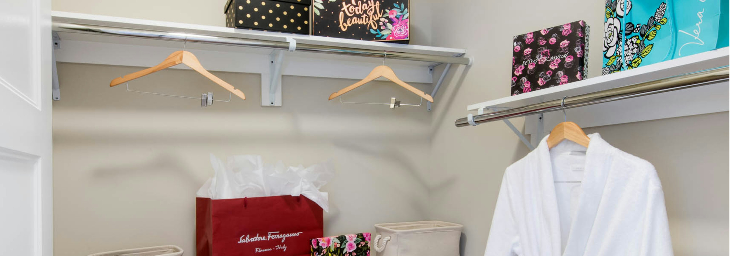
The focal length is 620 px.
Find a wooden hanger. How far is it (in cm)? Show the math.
Pixel: (176, 61)
Edges: (112, 80), (244, 94)
Span in the image = √((244 − 112)² + (94 − 80)²) = 133 px
Physical span ≈ 42.2 cm
Distance from the camera = focal length × physical span ÷ span in the image = 620 × 42.2 ÷ 133 = 196.7 cm
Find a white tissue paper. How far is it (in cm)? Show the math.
Pixel: (265, 180)
Edges: (208, 179), (328, 180)
Span in the image = √((328 − 208)² + (180 − 179)²) = 120 px
Physical span ≈ 41.2 cm
Distance from the camera = focal length × physical span ÷ span in the image = 620 × 41.2 ÷ 120 = 212.9 cm
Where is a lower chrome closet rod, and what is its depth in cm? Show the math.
Pixel: (254, 42)
Edges: (52, 27), (467, 62)
Span in the image = √((467 − 52)² + (62 − 27)²) = 416 px
Physical span ≈ 136.6 cm
Distance from the camera = focal length × physical span ÷ span in the image = 620 × 136.6 ÷ 416 = 203.6 cm
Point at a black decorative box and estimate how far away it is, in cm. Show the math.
Pixel: (550, 57)
Edges: (512, 78), (588, 37)
Span in the image = √((588 − 512)² + (78 − 37)²) = 86 px
Physical span ≈ 24.9 cm
Distance from the camera = focal length × physical span ÷ span in the image = 620 × 24.9 ÷ 86 = 179.5 cm
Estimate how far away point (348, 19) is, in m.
2.276
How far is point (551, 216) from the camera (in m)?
1.679
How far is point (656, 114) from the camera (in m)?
1.644
